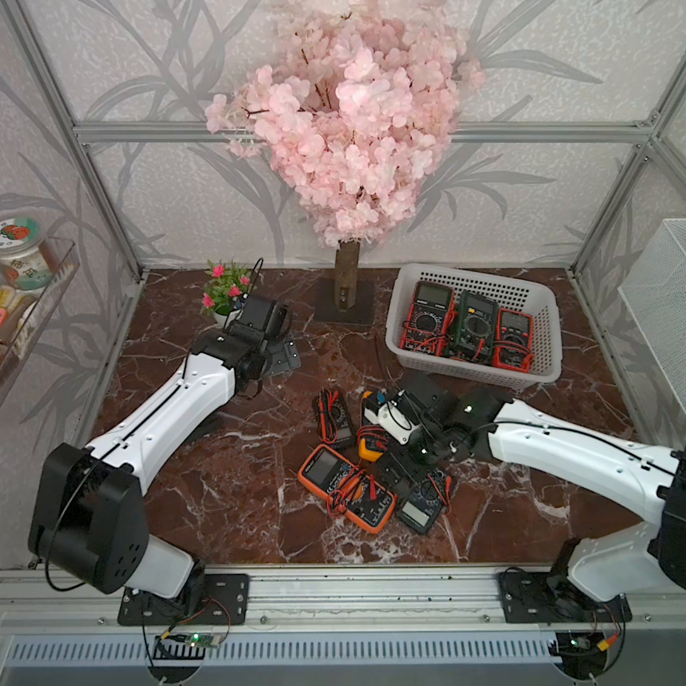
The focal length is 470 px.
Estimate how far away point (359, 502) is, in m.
0.81
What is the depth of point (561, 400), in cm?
98.6
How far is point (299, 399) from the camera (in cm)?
98.6
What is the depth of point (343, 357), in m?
1.06
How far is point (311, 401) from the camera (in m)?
0.97
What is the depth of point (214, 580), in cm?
76.2
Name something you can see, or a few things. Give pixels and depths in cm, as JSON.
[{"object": "red ANENG DT9205A multimeter", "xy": [428, 326], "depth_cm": 100.3}, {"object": "large green multimeter", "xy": [476, 316], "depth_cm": 104.0}, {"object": "small black clamp multimeter", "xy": [334, 424], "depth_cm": 90.6}, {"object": "aluminium front rail", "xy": [304, 593], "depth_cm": 76.6}]
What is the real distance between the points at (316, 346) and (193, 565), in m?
0.52
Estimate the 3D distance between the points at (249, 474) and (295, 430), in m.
0.12
